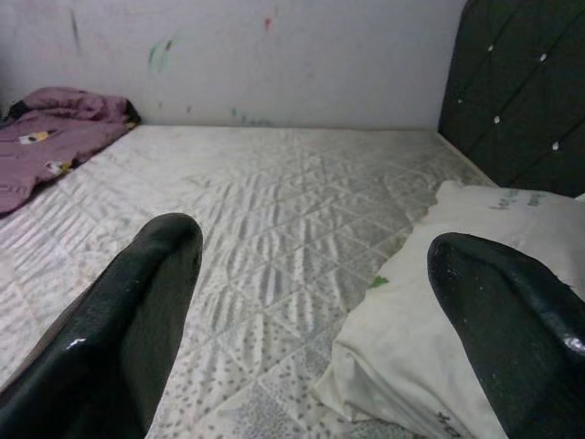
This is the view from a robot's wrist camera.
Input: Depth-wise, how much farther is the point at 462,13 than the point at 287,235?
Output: 47.6cm
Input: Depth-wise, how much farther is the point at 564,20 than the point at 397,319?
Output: 37.5cm
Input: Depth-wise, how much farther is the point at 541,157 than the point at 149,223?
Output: 80.0cm
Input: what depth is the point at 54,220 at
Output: 86.9cm
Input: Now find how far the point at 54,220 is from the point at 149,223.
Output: 94.0cm
